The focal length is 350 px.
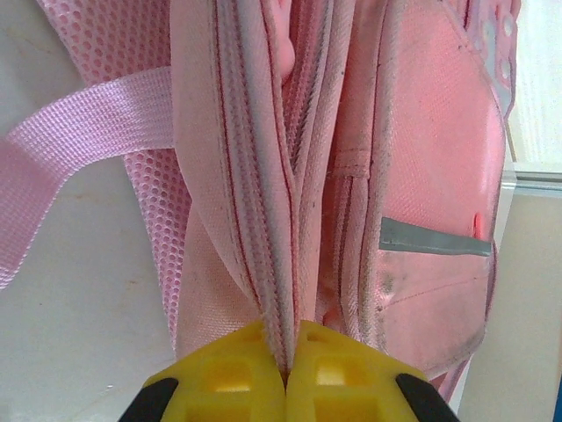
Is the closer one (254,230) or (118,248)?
(254,230)

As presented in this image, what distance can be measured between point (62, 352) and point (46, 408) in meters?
0.021

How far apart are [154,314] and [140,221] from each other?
42 mm

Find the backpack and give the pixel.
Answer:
(421, 176)

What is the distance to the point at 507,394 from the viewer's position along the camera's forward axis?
62.9 cm

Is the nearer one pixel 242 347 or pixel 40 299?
pixel 242 347

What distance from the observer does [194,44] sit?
0.079 metres

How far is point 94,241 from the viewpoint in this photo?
0.127 m

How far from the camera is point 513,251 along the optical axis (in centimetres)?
72.3

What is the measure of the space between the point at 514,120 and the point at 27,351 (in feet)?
2.429

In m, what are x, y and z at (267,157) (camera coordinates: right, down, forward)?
(-0.003, -0.011, 0.074)

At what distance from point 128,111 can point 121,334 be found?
8.8 cm

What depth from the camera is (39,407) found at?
4.78 inches

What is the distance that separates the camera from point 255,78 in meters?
0.073

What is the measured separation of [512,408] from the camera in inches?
24.30

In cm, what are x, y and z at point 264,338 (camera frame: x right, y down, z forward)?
(-0.4, 3.0, 7.9)

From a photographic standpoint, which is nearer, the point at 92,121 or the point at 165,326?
the point at 92,121

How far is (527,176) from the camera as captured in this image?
745mm
